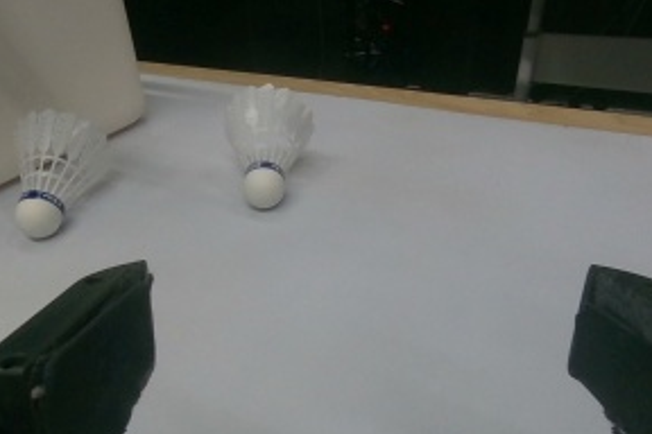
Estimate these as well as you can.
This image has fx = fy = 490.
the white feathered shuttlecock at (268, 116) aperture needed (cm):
5
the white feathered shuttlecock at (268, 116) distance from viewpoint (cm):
32
